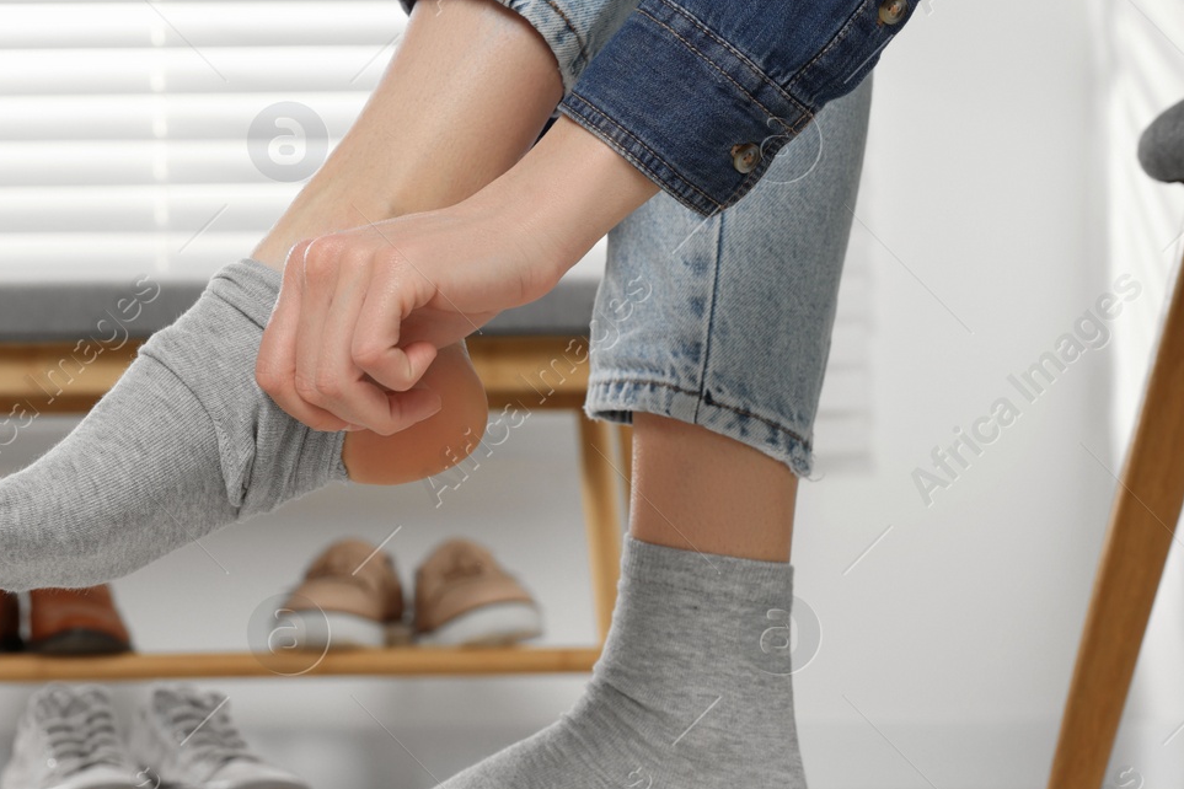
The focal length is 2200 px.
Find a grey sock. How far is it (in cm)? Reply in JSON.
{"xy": [616, 766], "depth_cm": 108.9}
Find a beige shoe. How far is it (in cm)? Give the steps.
Position in the image: (471, 600)
Endpoints: (419, 580), (540, 626)
Apparent size = sqrt((540 - 419)^2 + (626 - 580)^2) = 129 px
Actual size ≈ 10.8 cm
Distance = focal length * actual size / apparent size = 2200 * 10.8 / 129 = 184.2 cm
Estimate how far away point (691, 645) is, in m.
1.099
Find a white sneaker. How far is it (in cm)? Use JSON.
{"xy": [213, 767], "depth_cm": 163.3}
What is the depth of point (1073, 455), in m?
2.233
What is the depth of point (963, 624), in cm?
219.3
